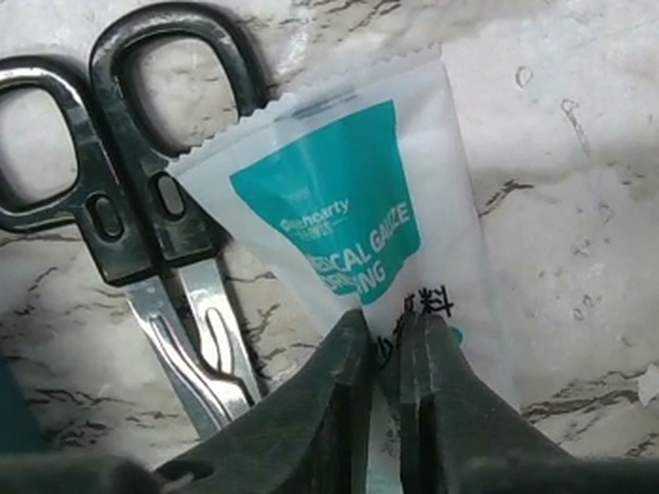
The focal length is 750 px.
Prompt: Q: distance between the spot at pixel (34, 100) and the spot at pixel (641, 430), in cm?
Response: 13.9 cm

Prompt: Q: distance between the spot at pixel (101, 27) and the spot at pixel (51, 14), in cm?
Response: 0.9 cm

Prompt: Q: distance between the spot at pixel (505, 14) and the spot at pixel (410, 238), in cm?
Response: 4.5 cm

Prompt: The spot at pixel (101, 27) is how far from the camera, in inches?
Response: 5.7 in

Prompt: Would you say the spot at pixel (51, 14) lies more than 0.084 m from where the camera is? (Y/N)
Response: Y

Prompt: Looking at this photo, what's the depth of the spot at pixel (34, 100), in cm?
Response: 15.0 cm

